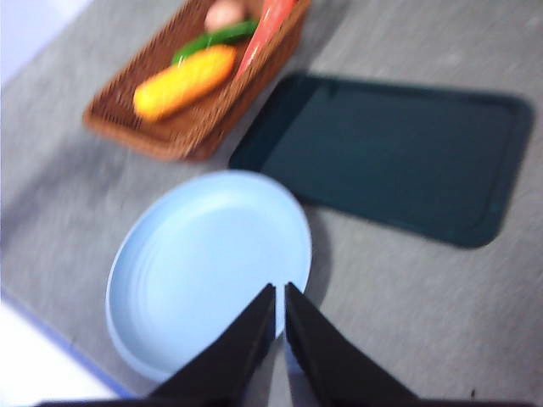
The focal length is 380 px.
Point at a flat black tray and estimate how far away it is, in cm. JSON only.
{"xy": [399, 152], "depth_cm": 35.5}
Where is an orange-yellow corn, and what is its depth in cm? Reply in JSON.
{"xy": [184, 81], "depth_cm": 45.0}
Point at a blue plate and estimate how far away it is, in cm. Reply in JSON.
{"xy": [208, 264], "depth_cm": 36.9}
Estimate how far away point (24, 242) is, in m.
0.474
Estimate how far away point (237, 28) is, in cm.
49.5
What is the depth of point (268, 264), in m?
0.345
